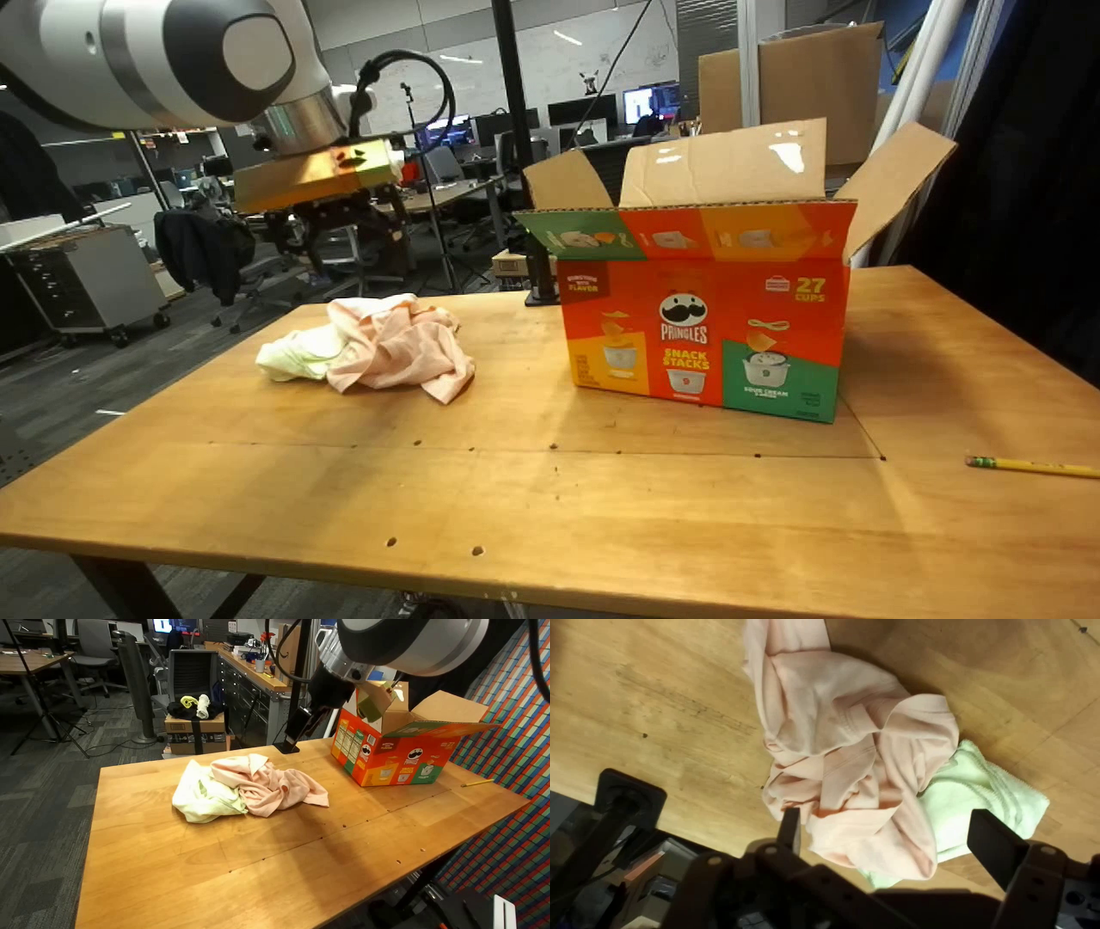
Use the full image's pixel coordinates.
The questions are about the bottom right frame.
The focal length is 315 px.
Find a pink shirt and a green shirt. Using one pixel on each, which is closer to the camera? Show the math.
Pink shirt: pixel (846, 726), depth ≈ 26.4 cm
Green shirt: pixel (962, 804), depth ≈ 32.8 cm
Depths: 26.4 < 32.8
Closer to the camera: pink shirt
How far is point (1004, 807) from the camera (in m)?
0.309
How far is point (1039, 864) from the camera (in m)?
0.106
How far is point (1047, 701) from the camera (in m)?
0.298
